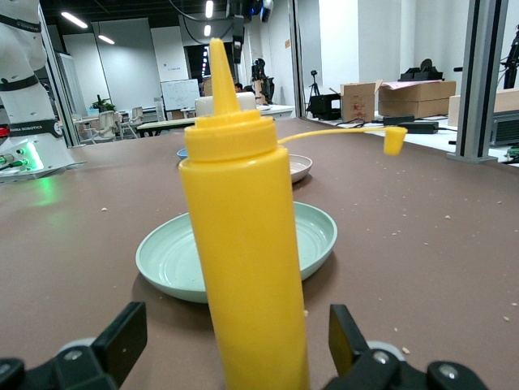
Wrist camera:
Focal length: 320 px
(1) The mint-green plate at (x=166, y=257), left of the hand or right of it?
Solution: The mint-green plate at (x=166, y=257)? left.
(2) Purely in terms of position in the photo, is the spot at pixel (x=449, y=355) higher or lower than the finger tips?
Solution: The spot at pixel (x=449, y=355) is lower in the photo.
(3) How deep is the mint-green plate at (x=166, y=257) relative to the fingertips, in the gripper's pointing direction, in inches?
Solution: 6 inches from the fingertips.
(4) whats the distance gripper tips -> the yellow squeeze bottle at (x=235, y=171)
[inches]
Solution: Approximately 3 inches.
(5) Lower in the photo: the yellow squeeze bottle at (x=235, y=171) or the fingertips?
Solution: The fingertips are lower in the photo.
